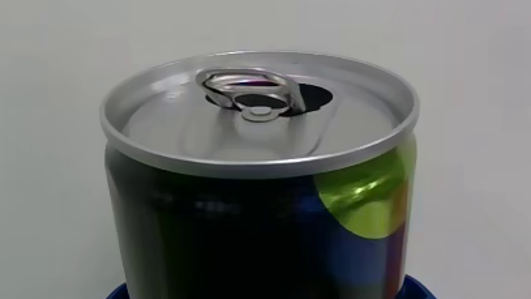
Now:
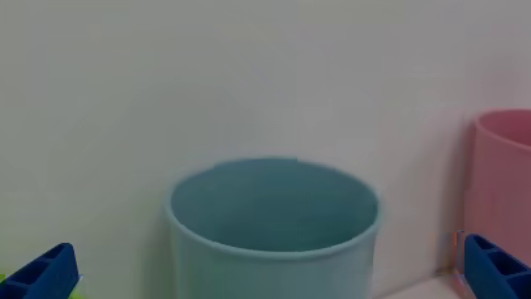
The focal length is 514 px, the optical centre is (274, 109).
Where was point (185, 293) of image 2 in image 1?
out of view
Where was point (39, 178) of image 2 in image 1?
out of view
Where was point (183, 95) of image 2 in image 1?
[94, 256]
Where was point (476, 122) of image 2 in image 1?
out of view
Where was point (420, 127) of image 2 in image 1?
out of view
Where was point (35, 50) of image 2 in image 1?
out of view
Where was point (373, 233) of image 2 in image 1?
out of view
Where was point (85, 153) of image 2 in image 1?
out of view
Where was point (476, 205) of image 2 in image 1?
out of view
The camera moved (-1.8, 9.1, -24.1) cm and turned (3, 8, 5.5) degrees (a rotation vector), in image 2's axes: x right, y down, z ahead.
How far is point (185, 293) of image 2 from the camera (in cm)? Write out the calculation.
In image 1: out of view, so can't triangulate
Depth ≈ 36.3 cm
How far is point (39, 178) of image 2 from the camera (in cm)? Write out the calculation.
In image 1: out of view, so can't triangulate
Depth ≈ 39.5 cm
